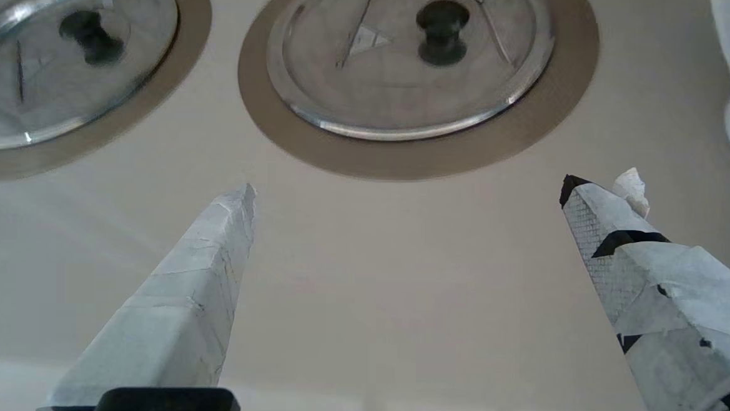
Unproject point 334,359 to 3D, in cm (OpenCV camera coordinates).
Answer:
(-1.7, 8.7, 22.8)

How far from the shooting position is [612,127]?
0.269 metres

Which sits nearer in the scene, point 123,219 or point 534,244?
point 534,244

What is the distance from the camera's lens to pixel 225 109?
0.355m

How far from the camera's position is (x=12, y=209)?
1.118ft

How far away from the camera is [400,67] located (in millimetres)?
337

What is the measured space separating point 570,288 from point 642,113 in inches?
5.57

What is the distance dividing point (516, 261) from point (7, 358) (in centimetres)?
33.0

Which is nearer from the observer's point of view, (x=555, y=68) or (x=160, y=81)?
(x=555, y=68)

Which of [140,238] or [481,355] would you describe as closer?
[481,355]

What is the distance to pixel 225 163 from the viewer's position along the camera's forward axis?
323 mm

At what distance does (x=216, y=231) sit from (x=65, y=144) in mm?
368

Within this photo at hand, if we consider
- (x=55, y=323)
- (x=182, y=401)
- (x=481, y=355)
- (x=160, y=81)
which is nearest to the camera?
(x=182, y=401)

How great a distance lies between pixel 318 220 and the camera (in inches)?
10.97

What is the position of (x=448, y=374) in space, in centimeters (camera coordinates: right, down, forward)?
(4.5, 9.0, 21.3)

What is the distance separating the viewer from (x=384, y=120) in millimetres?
309

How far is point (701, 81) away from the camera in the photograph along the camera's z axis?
273mm

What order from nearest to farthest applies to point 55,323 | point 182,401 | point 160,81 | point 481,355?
point 182,401, point 481,355, point 55,323, point 160,81

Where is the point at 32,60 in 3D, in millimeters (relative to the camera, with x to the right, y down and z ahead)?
(-354, -154, 438)

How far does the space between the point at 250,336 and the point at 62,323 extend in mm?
138

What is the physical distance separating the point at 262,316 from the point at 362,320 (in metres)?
0.063

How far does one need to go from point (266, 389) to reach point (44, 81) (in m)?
0.400

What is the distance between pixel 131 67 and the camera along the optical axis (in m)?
0.404
